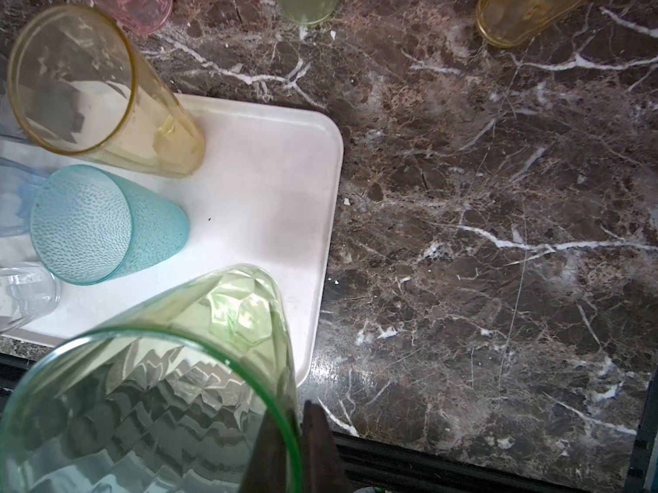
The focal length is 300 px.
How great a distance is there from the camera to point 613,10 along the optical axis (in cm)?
31.8

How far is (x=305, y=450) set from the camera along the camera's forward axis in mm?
69

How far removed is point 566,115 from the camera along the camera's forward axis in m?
0.319

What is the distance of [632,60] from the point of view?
32.0 cm

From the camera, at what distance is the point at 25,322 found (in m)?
0.260

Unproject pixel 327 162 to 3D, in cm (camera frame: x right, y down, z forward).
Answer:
(-0.3, -7.9, 30.5)

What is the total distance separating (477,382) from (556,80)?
0.286 m

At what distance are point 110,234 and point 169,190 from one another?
124 millimetres

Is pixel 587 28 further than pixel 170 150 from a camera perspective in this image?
Yes

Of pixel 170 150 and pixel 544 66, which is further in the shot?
pixel 544 66

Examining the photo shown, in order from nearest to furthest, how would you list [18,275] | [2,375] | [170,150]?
[170,150] < [18,275] < [2,375]

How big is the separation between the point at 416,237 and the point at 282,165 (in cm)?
15.4

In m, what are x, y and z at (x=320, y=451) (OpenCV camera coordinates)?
(-0.002, 0.045, 0.070)

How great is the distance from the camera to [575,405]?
1.077 feet

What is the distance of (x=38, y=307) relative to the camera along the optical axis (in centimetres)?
26.8

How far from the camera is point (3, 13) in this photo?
289 millimetres

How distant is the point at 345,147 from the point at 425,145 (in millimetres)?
79

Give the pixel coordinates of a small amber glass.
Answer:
[524, 8]
